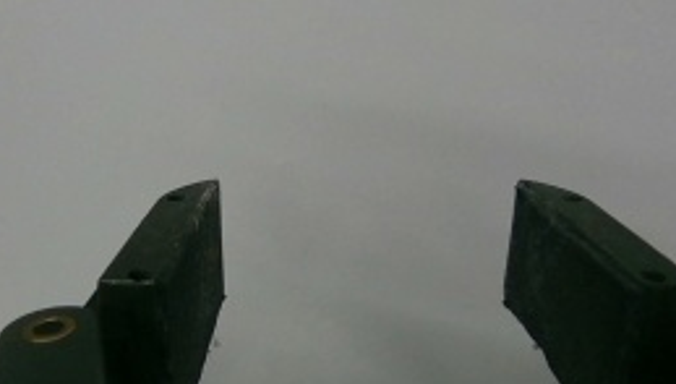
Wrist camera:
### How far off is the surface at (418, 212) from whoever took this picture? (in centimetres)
15.1

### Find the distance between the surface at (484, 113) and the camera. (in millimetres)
172

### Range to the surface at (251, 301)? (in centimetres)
13.6

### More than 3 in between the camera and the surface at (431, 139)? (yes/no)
Yes

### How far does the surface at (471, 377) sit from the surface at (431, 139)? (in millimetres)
69

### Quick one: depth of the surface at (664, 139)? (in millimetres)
165

